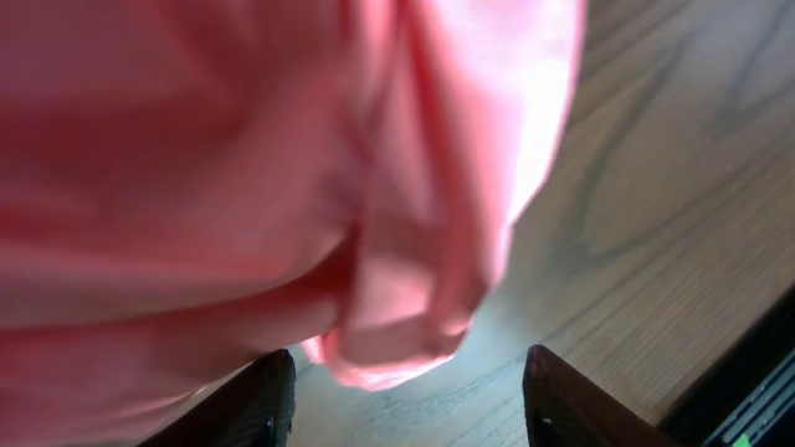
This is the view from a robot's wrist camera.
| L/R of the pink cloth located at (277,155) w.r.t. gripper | Left. |
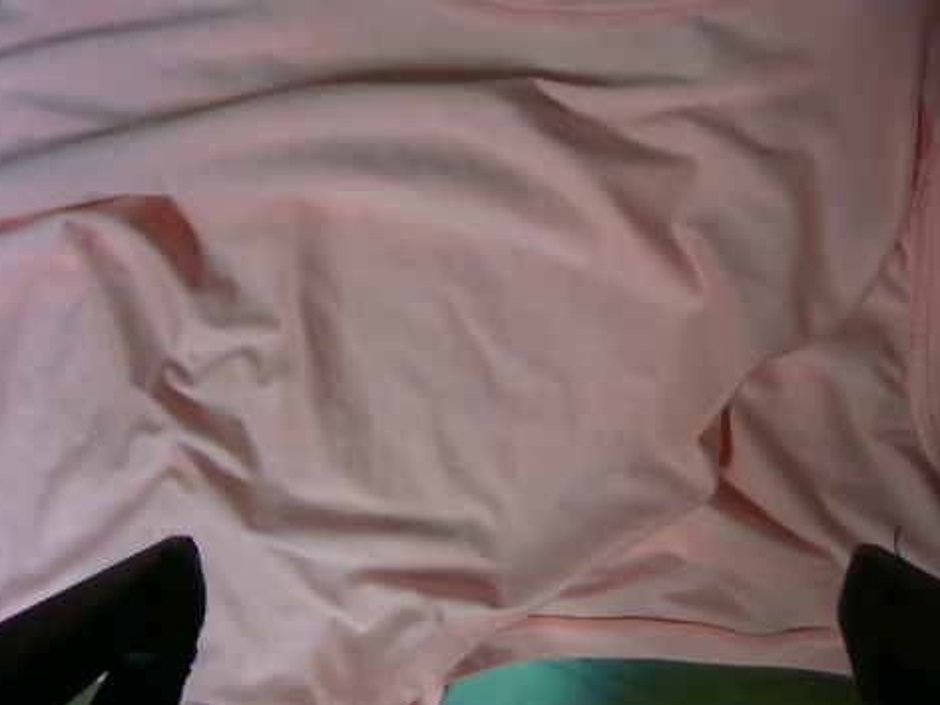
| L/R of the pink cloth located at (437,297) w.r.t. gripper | Left. |
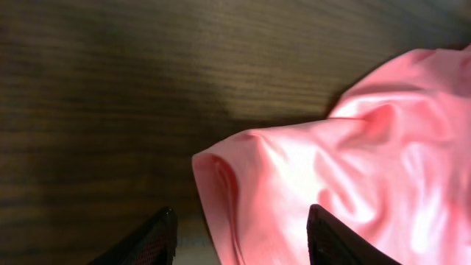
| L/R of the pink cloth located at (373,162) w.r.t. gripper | Right. |
